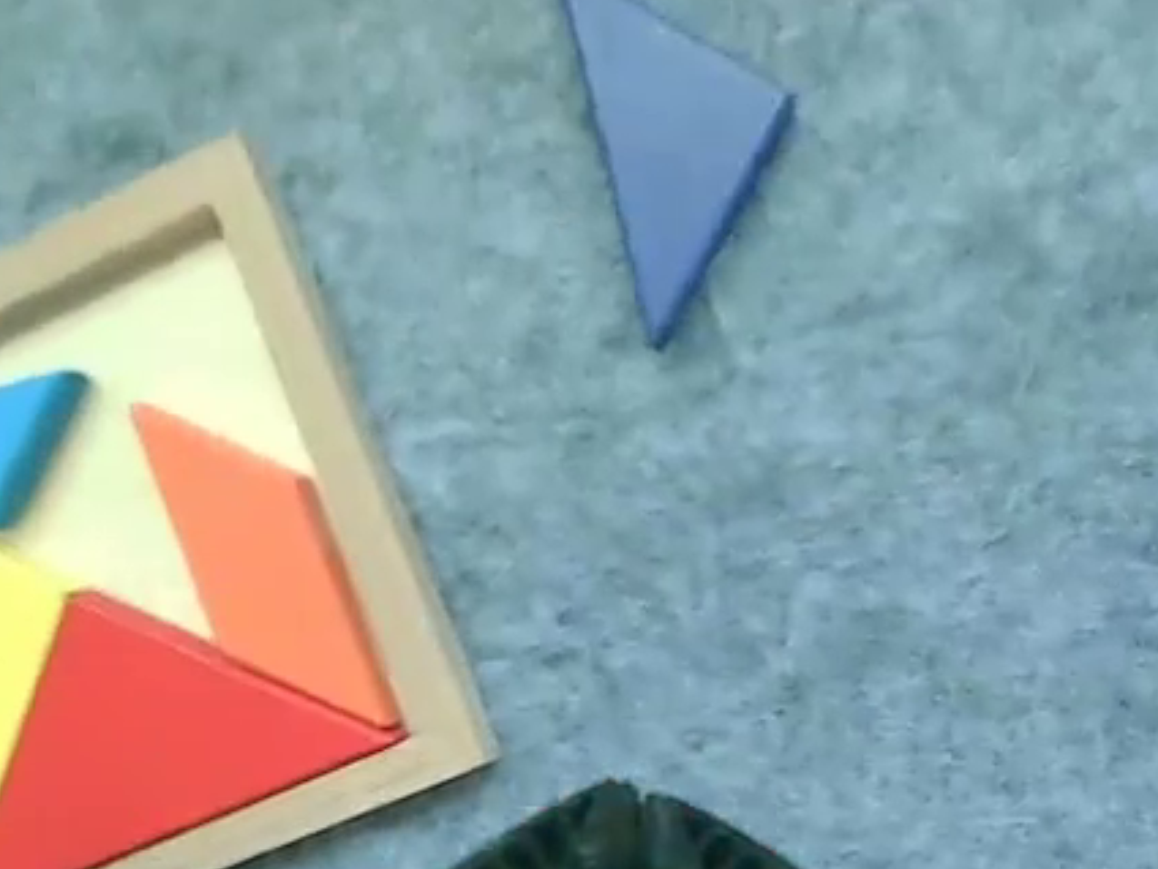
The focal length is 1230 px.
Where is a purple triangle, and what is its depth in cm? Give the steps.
Position in the image: (677, 140)
Opposite edges: (602, 156), (790, 108)
Size in pixels = sqrt((790 - 602)^2 + (156 - 108)^2) = 194 px
Physical size ≈ 3.3 cm
Depth = focal length * physical size / size in pixels = 1230 * 3.3 / 194 = 20.9 cm
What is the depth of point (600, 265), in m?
0.222
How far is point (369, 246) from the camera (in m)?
0.227
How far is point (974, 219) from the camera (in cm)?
21.2
